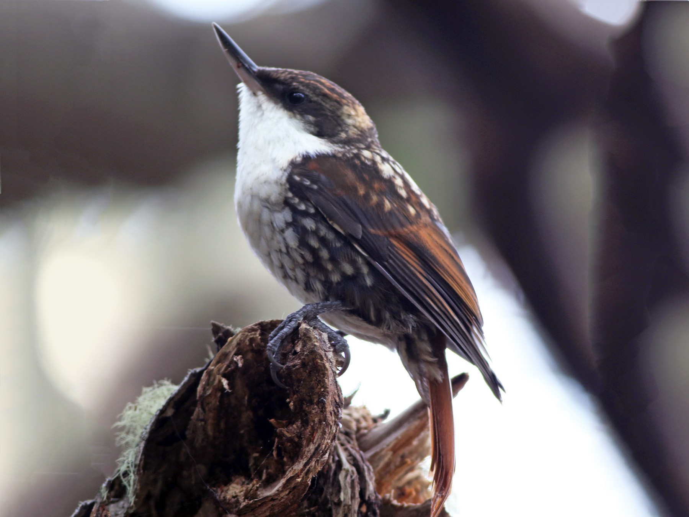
how long the pale green lichen in real life
Answer in cm.
2.9 cm
distance camera the pale green lichen
Answer in cm.
15.3 cm
